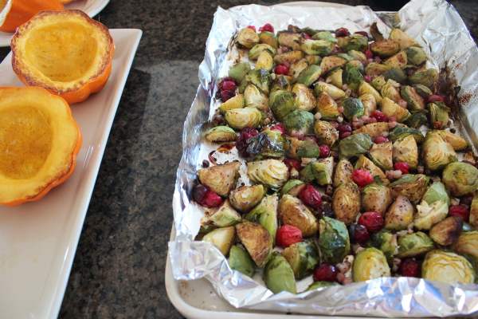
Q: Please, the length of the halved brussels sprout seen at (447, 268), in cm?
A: 4.2 cm
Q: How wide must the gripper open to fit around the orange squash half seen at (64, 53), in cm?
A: 10.3 cm
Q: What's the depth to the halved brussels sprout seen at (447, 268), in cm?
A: 49.3 cm
